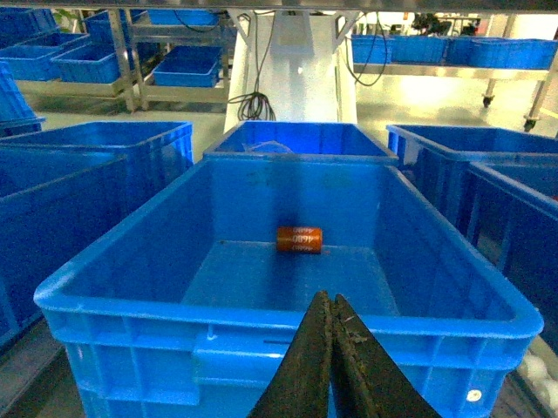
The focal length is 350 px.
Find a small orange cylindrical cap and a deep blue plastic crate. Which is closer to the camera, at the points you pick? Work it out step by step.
Small orange cylindrical cap: at (298, 239), depth ≈ 59.6 cm
Deep blue plastic crate: at (288, 326), depth ≈ 20.1 cm
Compare the depths: 20.1 < 59.6
Answer: deep blue plastic crate
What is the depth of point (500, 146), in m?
1.00
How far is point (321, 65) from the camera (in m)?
1.20
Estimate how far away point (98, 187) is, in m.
0.55
